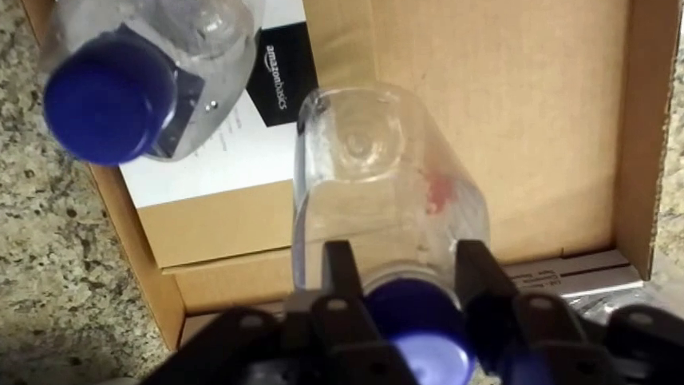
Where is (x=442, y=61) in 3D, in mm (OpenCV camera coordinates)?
(59, -77, 355)

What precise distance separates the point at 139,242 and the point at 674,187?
0.354 metres

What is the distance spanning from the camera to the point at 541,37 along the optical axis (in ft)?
1.158

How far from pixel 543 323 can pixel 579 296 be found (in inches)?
11.82

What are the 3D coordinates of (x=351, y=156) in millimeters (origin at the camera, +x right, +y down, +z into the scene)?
(3, -12, 206)

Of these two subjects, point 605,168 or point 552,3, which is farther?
point 605,168

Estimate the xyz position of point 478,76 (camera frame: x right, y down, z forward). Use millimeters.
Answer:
(81, -69, 361)

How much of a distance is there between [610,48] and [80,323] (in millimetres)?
407

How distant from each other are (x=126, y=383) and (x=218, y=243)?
16.1 cm

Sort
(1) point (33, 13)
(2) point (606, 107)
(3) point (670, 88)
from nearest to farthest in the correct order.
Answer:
(1) point (33, 13), (3) point (670, 88), (2) point (606, 107)

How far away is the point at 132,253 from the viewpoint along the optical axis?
14.31 inches

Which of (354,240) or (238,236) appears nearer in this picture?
(354,240)

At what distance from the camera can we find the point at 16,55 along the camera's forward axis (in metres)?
0.342

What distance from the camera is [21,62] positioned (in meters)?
0.344

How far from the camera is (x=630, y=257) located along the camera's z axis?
1.316ft

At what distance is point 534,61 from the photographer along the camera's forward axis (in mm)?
359

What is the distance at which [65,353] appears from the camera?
44.2cm

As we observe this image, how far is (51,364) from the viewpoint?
0.447 meters

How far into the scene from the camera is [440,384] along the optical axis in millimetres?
142

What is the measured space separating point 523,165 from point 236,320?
1.010ft

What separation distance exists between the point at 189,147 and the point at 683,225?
35.7 centimetres

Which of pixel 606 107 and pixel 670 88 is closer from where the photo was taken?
pixel 670 88

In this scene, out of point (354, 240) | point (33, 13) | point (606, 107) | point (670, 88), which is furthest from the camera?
point (606, 107)
